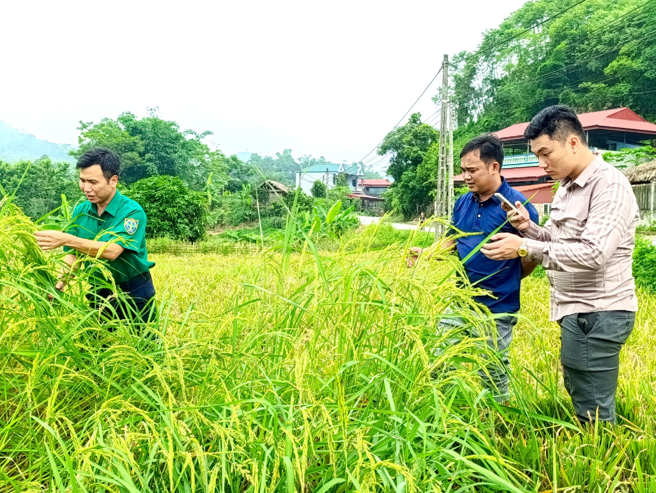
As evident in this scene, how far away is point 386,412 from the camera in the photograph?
50.7 inches

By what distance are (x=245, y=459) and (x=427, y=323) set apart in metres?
0.77

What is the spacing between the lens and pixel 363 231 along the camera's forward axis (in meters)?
2.03

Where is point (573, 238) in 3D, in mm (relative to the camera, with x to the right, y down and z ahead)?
(1083, -34, 2102)

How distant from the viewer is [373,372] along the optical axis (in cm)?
166

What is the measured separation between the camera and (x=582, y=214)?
82.1 inches

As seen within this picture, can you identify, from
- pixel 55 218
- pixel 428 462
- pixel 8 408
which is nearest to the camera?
pixel 428 462

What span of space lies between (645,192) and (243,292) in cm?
2346

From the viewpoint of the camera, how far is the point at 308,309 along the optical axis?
1.77 metres

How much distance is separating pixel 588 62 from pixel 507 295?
49.9 metres

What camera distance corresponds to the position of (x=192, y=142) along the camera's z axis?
215 ft

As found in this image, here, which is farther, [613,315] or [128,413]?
[613,315]

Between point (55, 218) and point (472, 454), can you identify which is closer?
point (472, 454)

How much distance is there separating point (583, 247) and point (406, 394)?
101 centimetres

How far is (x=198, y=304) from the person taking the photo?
202 inches

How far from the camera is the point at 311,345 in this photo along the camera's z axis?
5.36 feet

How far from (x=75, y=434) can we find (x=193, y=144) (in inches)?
2664

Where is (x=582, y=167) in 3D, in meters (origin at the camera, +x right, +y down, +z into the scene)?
(1.13, -0.35, 2.12)

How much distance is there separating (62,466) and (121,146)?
56.0 m

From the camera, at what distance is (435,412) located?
1.42 metres

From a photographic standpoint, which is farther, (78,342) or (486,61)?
(486,61)

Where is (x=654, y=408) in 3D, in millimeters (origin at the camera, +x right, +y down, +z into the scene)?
(1627, 810, 2373)

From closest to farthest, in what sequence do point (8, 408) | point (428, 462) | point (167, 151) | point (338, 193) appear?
point (428, 462) < point (8, 408) < point (338, 193) < point (167, 151)
